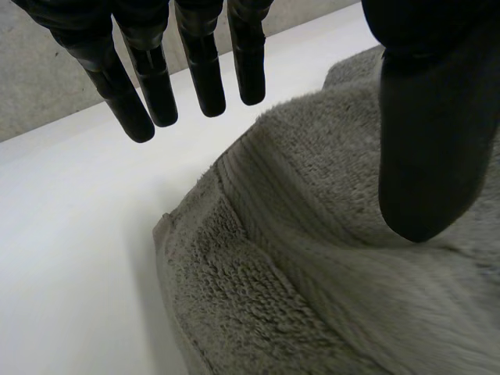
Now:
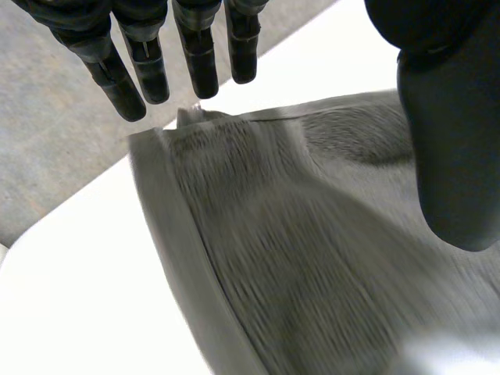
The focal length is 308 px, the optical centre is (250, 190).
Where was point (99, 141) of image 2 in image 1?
[16, 102]
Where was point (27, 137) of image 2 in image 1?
out of view
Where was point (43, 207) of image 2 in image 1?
out of view
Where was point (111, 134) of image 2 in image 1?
[32, 98]
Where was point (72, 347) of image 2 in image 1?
out of view
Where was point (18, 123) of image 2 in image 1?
out of view
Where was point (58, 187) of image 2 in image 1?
out of view
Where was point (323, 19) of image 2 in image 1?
[281, 37]
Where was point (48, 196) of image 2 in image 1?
out of view
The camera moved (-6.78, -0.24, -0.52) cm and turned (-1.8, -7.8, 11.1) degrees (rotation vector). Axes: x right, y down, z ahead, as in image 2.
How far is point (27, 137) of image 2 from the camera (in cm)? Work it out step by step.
In image 1: out of view, so can't triangulate
Depth by eye ≈ 53.3 cm
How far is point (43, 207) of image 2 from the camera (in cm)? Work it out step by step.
In image 1: out of view, so can't triangulate
Depth by eye ≈ 58.3 cm
